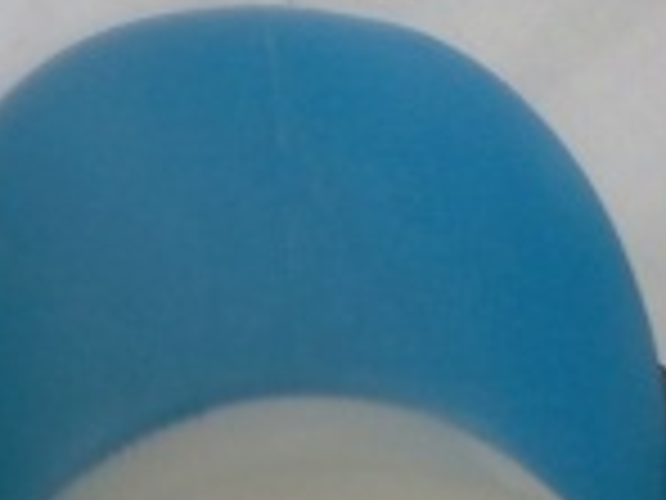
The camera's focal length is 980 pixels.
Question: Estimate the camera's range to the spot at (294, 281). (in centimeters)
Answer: 8.0 centimeters

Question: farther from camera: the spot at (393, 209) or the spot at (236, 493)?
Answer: the spot at (393, 209)

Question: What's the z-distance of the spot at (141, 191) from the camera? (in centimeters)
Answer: 8.1 centimeters

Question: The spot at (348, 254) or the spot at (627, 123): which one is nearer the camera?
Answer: the spot at (348, 254)

